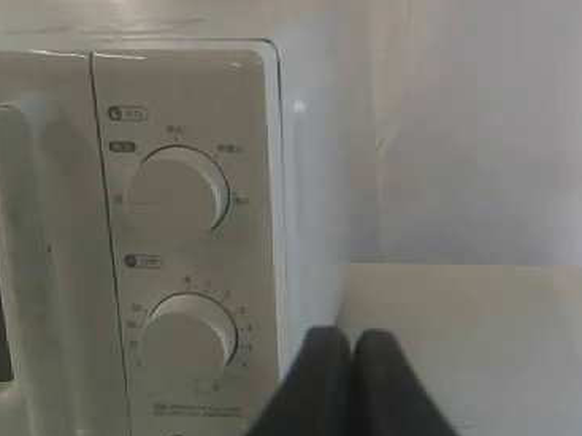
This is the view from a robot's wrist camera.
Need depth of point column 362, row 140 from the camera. Roughly 26.2 inches.
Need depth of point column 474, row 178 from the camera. Roughly 25.8 inches.
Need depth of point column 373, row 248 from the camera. Roughly 27.5 inches.
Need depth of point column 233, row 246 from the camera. Roughly 13.5 inches.
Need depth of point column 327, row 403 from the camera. Roughly 3.7 inches.
